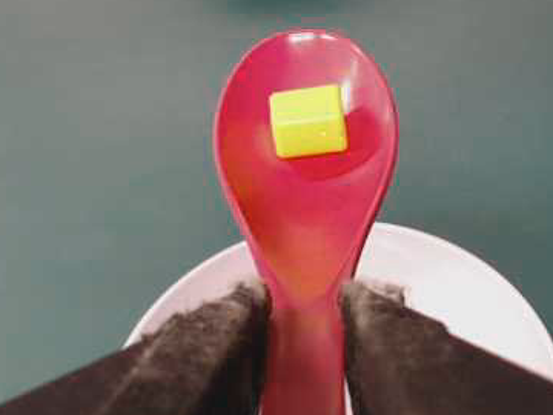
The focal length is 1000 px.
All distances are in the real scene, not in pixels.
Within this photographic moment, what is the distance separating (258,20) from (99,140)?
11.4 centimetres

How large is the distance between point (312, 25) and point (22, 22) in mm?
169

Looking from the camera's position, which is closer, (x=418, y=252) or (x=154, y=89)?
(x=418, y=252)

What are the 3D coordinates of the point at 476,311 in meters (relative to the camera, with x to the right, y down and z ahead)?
(0.075, 0.039, 0.372)

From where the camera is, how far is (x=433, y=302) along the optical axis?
38.4 cm

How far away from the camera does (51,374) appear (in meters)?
0.430

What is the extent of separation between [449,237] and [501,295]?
90 millimetres

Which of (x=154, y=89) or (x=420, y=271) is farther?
(x=154, y=89)

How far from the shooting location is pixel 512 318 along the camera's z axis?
35.6cm

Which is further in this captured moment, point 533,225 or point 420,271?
point 533,225

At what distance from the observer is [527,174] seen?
1.520 ft

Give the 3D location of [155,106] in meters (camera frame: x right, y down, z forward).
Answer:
(-0.062, -0.052, 0.526)

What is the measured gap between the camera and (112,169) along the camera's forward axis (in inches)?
19.74

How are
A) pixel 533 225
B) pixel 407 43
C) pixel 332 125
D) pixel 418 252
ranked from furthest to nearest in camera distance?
pixel 407 43 > pixel 533 225 > pixel 418 252 > pixel 332 125

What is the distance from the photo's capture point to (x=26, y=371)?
433 millimetres

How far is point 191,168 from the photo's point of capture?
0.495m

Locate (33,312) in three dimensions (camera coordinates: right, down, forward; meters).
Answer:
(-0.110, 0.048, 0.453)

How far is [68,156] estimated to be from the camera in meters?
0.512

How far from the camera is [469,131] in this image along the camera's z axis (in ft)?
1.593

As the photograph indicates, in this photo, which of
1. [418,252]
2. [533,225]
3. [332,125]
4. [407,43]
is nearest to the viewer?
[332,125]

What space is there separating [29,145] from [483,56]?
237 mm

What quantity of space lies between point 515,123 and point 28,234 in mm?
240

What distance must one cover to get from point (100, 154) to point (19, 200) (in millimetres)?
46
